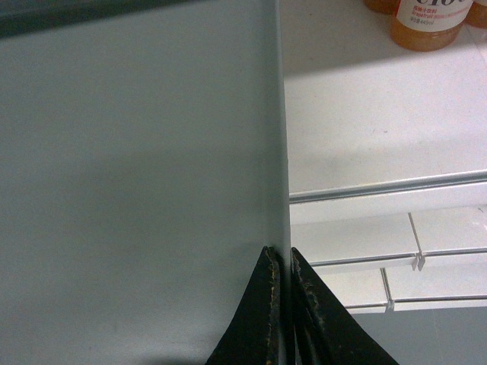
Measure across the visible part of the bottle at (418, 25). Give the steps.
Physical span: about 6.4 cm
Endpoints: (390, 25), (461, 25)
Span in the image = 461 - 390 = 71 px
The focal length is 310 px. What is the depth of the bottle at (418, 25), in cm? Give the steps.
Distance from the camera = focal length * physical span / span in the image = 310 * 6.4 / 71 = 27.9 cm
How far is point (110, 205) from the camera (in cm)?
12.4
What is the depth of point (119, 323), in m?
0.107
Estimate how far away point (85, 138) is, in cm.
13.6
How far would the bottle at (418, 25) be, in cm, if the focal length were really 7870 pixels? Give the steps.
Distance from the camera = focal length * physical span / span in the image = 7870 * 6.4 / 71 = 709.4 cm
